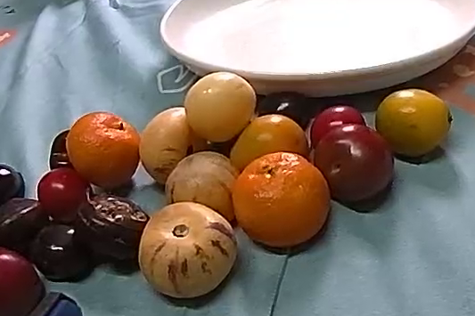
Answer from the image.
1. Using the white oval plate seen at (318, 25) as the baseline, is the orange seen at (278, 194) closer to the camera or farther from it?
Closer.
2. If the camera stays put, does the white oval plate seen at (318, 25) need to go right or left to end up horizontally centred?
Left.
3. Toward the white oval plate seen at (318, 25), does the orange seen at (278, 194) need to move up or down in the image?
Up.
